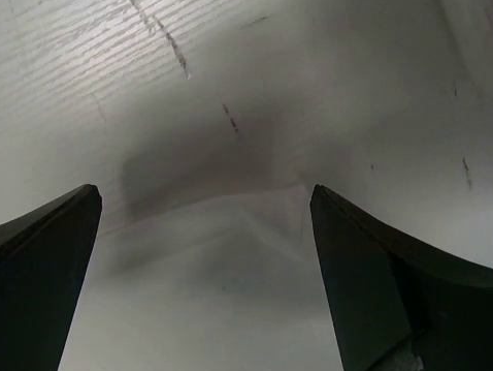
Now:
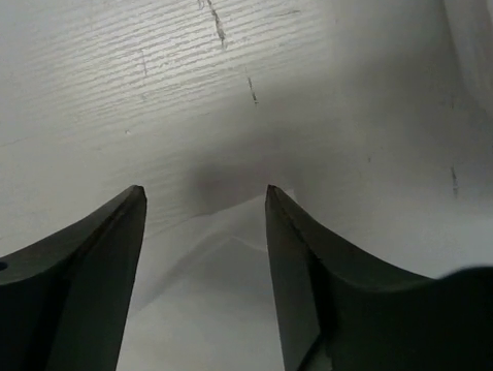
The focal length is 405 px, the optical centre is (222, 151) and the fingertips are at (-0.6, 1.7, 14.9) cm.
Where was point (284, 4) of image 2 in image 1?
[248, 12]
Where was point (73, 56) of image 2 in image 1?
[16, 115]
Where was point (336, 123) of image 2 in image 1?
[328, 130]
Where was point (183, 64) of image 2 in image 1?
[144, 100]
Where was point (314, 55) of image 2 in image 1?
[292, 63]
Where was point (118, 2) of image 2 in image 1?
[54, 44]
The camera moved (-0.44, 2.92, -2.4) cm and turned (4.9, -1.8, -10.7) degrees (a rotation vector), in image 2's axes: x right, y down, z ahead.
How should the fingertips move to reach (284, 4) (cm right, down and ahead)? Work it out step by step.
Match in image 1: (248, 12)
Lens distortion: small
With the camera's turn undone = (248, 12) rotated by (-4.9, 1.8, 10.7) degrees = (282, 57)
Disparity in y = 57 - 4 = 53 px
Pixels from centre = 57 - 151 = -94 px
Depth = (focal length * move down - pixels from centre * move ahead) / disparity = (405 * 2.92 - (-94) * (-2.4)) / 53 = (1182.6 - 225.6) / 53 = 957 / 53 = 18.1 cm
Right of the camera = (x - centre x) * depth / focal length = (284 - 222) * 18.1 / 405 = 2.8 cm
Down from the camera = (y - centre y) * depth / focal length = (4 - 151) * 18.1 / 405 = -6.6 cm
Offset = (right, down, depth) - fingertips = (2.8, -6.6, 18.1) - (-0.6, 1.7, 14.9) = (3.4, -8.3, 3.2) cm
Is that point where the fingertips would close? no
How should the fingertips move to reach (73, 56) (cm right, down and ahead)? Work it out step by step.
Match in image 1: (16, 115)
Lens distortion: small
With the camera's turn undone = (16, 115) rotated by (-4.9, 1.8, 10.7) degrees = (40, 114)
Disparity in y = 114 - 56 = 58 px
Pixels from centre = 114 - 151 = -37 px
Depth = (focal length * move down - pixels from centre * move ahead) / disparity = (405 * 2.92 - (-37) * (-2.4)) / 58 = (1182.6 - 88.8) / 58 = 1093.8 / 58 = 18.9 cm
Right of the camera = (x - centre x) * depth / focal length = (73 - 222) * 18.9 / 405 = -7.0 cm
Down from the camera = (y - centre y) * depth / focal length = (56 - 151) * 18.9 / 405 = -4.4 cm
Offset = (right, down, depth) - fingertips = (-7.0, -4.4, 18.9) - (-0.6, 1.7, 14.9) = (-6.4, -6.1, 4.0) cm
Is that point where the fingertips would close? no
